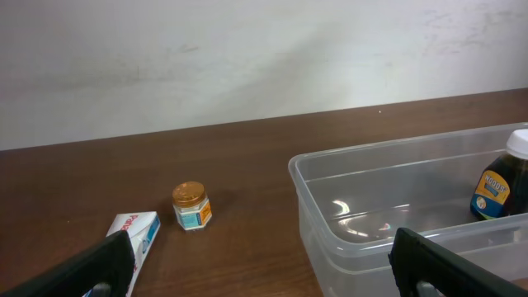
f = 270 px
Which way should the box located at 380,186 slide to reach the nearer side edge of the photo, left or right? right
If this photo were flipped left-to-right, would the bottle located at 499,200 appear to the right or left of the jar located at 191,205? left
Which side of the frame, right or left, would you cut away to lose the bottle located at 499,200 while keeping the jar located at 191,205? right
